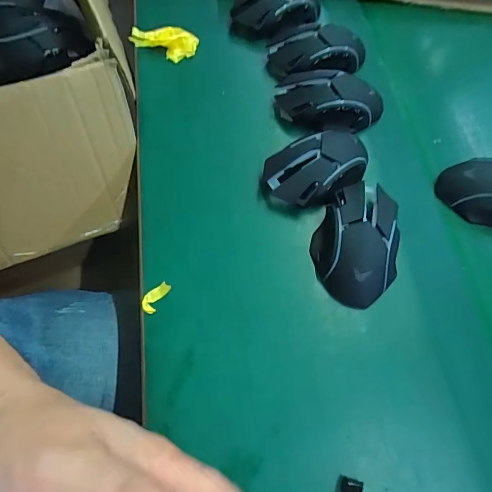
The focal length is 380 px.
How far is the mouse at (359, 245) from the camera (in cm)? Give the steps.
Endpoints: (361, 181), (360, 309)
True size ~ 11.8 cm
Apparent size = sqrt((361 - 360)**2 + (309 - 181)**2) = 128 px
Distance = focal length * true size / apparent size = 380 * 11.8 / 128 = 35.0 cm
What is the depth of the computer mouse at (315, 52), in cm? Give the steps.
Endpoints: (266, 56), (364, 47)
True size ~ 11.4 cm
Apparent size = sqrt((364 - 266)**2 + (56 - 47)**2) = 98 px
Distance = focal length * true size / apparent size = 380 * 11.4 / 98 = 44.2 cm
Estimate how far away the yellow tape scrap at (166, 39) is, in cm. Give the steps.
Endpoints: (133, 27), (195, 53)
True size ~ 8.1 cm
Apparent size = sqrt((195 - 133)**2 + (53 - 27)**2) = 67 px
Distance = focal length * true size / apparent size = 380 * 8.1 / 67 = 45.9 cm
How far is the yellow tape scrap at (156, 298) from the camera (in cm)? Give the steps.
Endpoints: (165, 281), (143, 312)
True size ~ 3.3 cm
Apparent size = sqrt((165 - 143)**2 + (312 - 281)**2) = 38 px
Distance = focal length * true size / apparent size = 380 * 3.3 / 38 = 33.0 cm
